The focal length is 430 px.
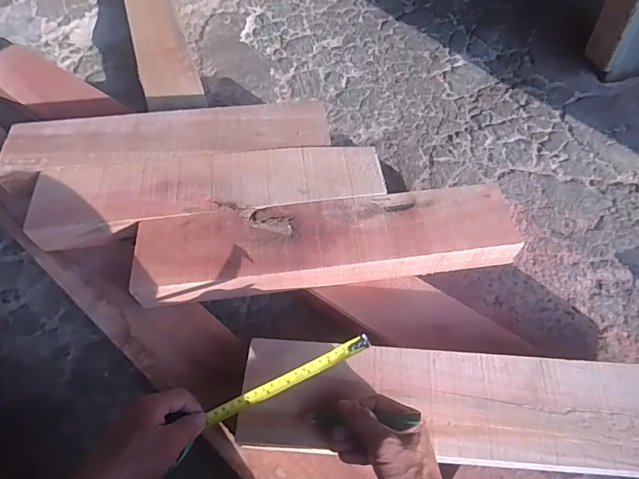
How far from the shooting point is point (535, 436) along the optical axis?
49.7cm

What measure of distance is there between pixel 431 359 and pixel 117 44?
111.2cm

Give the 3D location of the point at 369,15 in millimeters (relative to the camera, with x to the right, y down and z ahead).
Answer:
(134, -596, 1159)

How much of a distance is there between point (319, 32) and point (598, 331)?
3.028 feet

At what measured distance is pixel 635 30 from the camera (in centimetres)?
84.6

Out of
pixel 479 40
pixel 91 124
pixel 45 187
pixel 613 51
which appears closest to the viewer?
pixel 45 187

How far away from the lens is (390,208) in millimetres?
677

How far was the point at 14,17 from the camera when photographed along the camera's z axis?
1.182 m

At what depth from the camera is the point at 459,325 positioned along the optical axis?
24.55 inches

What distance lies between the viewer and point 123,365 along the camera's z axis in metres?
0.667

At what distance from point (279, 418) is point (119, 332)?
0.939ft

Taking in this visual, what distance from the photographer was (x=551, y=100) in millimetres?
955

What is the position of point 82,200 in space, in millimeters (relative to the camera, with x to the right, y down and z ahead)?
(-370, -60, 680)

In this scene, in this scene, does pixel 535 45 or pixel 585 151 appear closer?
pixel 585 151

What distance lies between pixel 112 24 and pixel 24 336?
882 millimetres

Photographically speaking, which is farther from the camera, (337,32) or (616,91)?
(337,32)

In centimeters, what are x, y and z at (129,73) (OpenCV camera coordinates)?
(-45.6, -39.8, 104.6)

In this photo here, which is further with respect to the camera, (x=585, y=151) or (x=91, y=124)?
(x=585, y=151)

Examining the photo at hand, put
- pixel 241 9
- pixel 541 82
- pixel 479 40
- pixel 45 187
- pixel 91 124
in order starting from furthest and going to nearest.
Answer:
pixel 241 9
pixel 479 40
pixel 541 82
pixel 91 124
pixel 45 187

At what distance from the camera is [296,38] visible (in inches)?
44.03

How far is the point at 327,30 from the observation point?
1127mm

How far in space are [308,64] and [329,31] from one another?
14.2 centimetres

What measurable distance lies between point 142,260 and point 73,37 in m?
0.866
